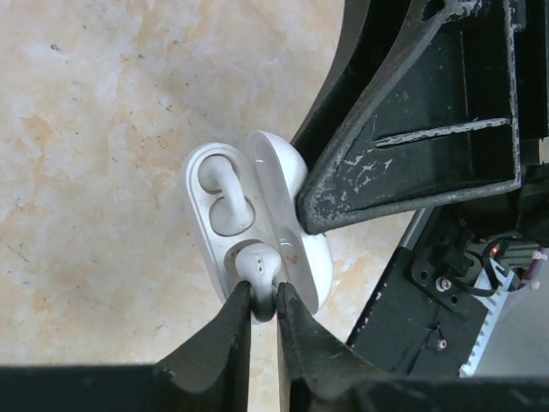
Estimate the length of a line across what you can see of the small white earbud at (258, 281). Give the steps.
Physical size ≈ 2.7 cm
Edges: (258, 243), (258, 321)
Size in pixels = 321 − 243 = 78 px
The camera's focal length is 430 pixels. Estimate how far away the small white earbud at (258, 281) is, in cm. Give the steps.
Depth = focal length × physical size ÷ size in pixels = 430 × 2.7 ÷ 78 = 14.9 cm
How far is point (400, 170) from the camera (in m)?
0.145
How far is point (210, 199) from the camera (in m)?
0.146
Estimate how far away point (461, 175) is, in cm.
15.7
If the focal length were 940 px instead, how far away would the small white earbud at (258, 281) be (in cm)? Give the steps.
Depth = focal length × physical size ÷ size in pixels = 940 × 2.7 ÷ 78 = 32.5 cm
